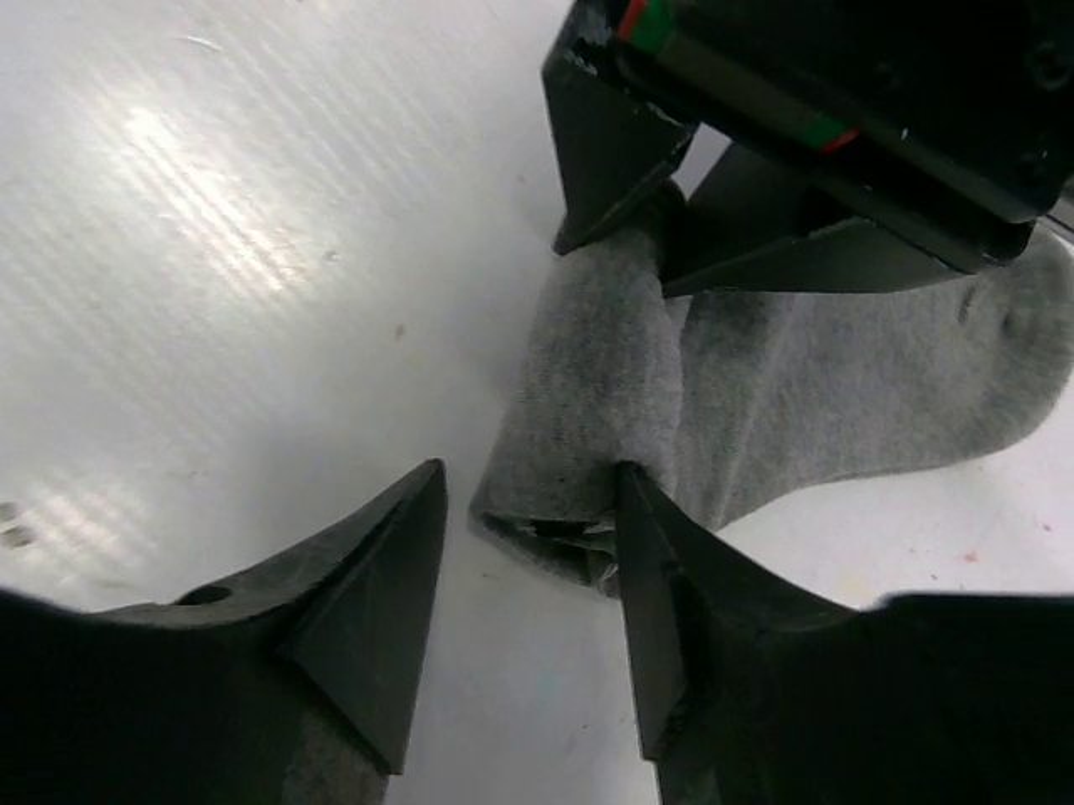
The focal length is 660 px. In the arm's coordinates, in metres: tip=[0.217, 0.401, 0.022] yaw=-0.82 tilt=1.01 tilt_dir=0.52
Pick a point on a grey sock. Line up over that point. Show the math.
Grey sock: at (747, 398)
Where the gripper would land: (527, 481)
Gap right in the image ≈ 0.064 m
Gap up in the image ≈ 0.022 m
Image right, in the arm's axes = (cos(yaw), sin(yaw)) = (cos(-0.82), sin(-0.82)) = (0.682, -0.731)
Image up, in the arm's axes = (-sin(yaw), cos(yaw)) = (0.731, 0.682)
Move = gap right × image right + gap up × image up = 0.064 × (0.682, -0.731) + 0.022 × (0.731, 0.682) = (0.060, -0.032) m
Goal = tip + move = (0.217, 0.401) + (0.060, -0.032) = (0.277, 0.369) m
Distance to move = √(0.060² + (-0.032)²) = 0.068 m
Lined up before the move (within 0.02 m)? 0.068 ≥ 0.02, so no
